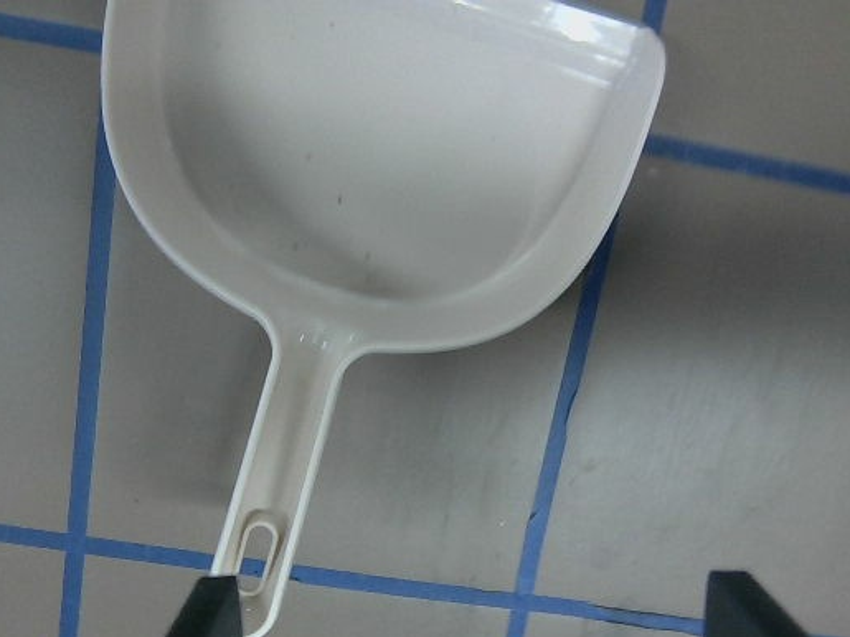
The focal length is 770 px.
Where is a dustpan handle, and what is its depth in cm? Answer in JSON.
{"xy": [279, 466], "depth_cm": 31.7}
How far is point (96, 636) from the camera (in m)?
0.413
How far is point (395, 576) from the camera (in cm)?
41.4
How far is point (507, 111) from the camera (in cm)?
35.9
